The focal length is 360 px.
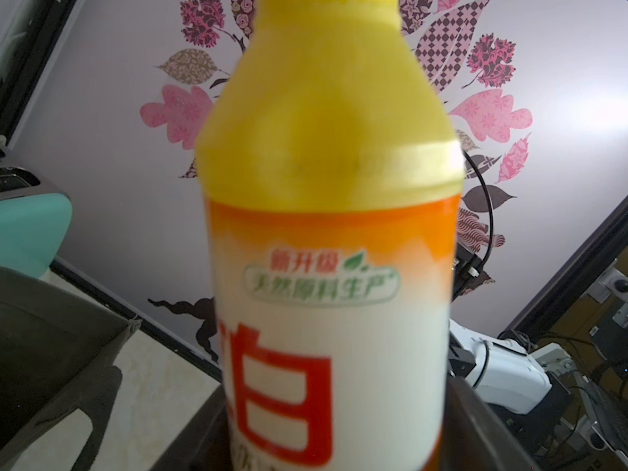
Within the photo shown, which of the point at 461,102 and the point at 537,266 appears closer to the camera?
the point at 461,102

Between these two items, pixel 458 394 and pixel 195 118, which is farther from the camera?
pixel 195 118

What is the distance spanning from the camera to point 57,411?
26.9 centimetres

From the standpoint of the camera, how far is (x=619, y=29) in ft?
1.871

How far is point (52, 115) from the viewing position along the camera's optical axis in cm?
69.8

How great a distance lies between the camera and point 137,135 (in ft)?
2.277

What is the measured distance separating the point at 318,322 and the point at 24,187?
63.1cm

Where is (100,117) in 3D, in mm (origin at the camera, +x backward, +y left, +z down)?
(-691, 402, -213)

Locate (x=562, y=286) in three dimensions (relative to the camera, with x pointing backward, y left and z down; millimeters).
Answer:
(-693, -502, 94)

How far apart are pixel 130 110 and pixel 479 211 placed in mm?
695

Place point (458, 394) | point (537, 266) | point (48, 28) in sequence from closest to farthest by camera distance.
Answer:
1. point (458, 394)
2. point (48, 28)
3. point (537, 266)

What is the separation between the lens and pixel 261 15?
0.063m

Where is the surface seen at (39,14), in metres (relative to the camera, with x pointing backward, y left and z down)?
(-0.617, 0.469, -0.358)

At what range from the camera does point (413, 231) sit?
6.0 centimetres

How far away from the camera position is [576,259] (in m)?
0.689

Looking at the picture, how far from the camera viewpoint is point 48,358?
1.050 ft

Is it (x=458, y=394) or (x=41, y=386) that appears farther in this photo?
(x=41, y=386)

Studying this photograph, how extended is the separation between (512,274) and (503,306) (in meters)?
0.069

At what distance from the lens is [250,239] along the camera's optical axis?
0.202 ft

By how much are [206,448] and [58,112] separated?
0.815m

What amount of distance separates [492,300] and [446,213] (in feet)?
2.540

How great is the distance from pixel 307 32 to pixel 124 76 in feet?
2.430

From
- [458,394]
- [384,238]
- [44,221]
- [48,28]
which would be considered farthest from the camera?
[48,28]
